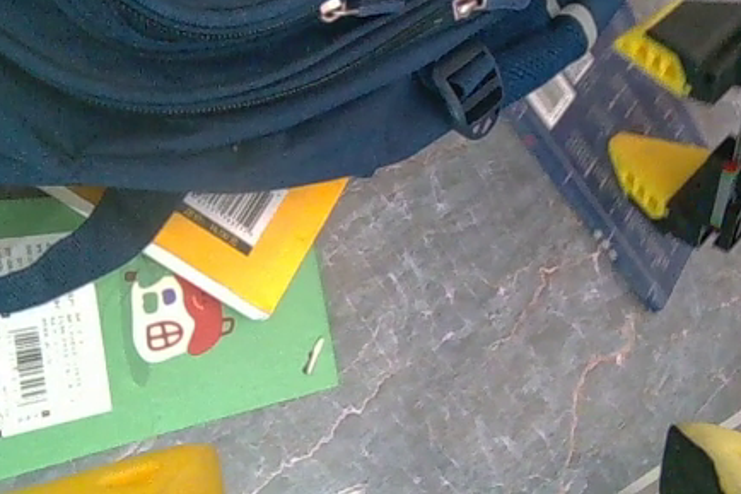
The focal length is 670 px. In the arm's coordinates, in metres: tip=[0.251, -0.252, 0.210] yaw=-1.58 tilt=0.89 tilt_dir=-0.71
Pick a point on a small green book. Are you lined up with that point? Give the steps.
Small green book: pixel (135, 356)
Spot straight below the gripper: (119, 388)
Error right in the picture ≈ 0.005 m
Error up in the picture ≈ 0.012 m
Picture right, in the arm's axes = (cos(yaw), sin(yaw)) = (cos(-1.58), sin(-1.58)) = (-0.009, -1.000)
Picture up, in the arm's axes = (-sin(yaw), cos(yaw)) = (1.000, -0.009)
Move = error right · picture right + error up · picture up = 0.005 · (-0.009, -1.000) + 0.012 · (1.000, -0.009) = (0.012, -0.005) m
New position = tip + move = (0.251, -0.252) + (0.012, -0.005) = (0.263, -0.257) m
Length of the move = √(0.012² + (-0.005)²) = 0.013 m
Lined up (within 0.02 m)? 0.013 < 0.02, so yes
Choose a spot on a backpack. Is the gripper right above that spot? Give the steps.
Backpack: pixel (161, 0)
Spot straight below the gripper: (119, 388)
Error right in the picture ≈ -0.020 m (as if seen from straight overhead; perspective puts the point's pixel right of the landing spot)
Error up in the picture ≈ 0.101 m
Picture right, in the arm's axes = (cos(yaw), sin(yaw)) = (cos(-1.58), sin(-1.58)) = (-0.009, -1.000)
Picture up, in the arm's axes = (-sin(yaw), cos(yaw)) = (1.000, -0.009)
Move = error right · picture right + error up · picture up = -0.020 · (-0.009, -1.000) + 0.101 · (1.000, -0.009) = (0.101, 0.019) m
New position = tip + move = (0.251, -0.252) + (0.101, 0.019) = (0.352, -0.233) m
Length of the move = √(0.101² + 0.019²) = 0.103 m
Lined up (within 0.02 m)? 0.103 ≥ 0.02, so no
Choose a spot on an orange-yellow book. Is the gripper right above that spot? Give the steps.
Orange-yellow book: pixel (238, 245)
Spot straight below the gripper: (119, 388)
Error right in the picture ≈ 0.033 m
Error up in the picture ≈ 0.052 m
Picture right, in the arm's axes = (cos(yaw), sin(yaw)) = (cos(-1.58), sin(-1.58)) = (-0.009, -1.000)
Picture up, in the arm's axes = (-sin(yaw), cos(yaw)) = (1.000, -0.009)
Move = error right · picture right + error up · picture up = 0.033 · (-0.009, -1.000) + 0.052 · (1.000, -0.009) = (0.052, -0.033) m
New position = tip + move = (0.251, -0.252) + (0.052, -0.033) = (0.303, -0.285) m
Length of the move = √(0.052² + (-0.033)²) = 0.062 m
Lined up (within 0.02 m)? 0.062 ≥ 0.02, so no
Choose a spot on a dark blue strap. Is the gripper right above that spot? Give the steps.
Dark blue strap: pixel (123, 223)
Spot straight below the gripper: (119, 388)
Error right in the picture ≈ -0.010 m
Error up in the picture ≈ 0.056 m
Picture right, in the arm's axes = (cos(yaw), sin(yaw)) = (cos(-1.58), sin(-1.58)) = (-0.009, -1.000)
Picture up, in the arm's axes = (-sin(yaw), cos(yaw)) = (1.000, -0.009)
Move = error right · picture right + error up · picture up = -0.010 · (-0.009, -1.000) + 0.056 · (1.000, -0.009) = (0.056, 0.009) m
New position = tip + move = (0.251, -0.252) + (0.056, 0.009) = (0.307, -0.243) m
Length of the move = √(0.056² + 0.009²) = 0.057 m
Lined up (within 0.02 m)? 0.057 ≥ 0.02, so no
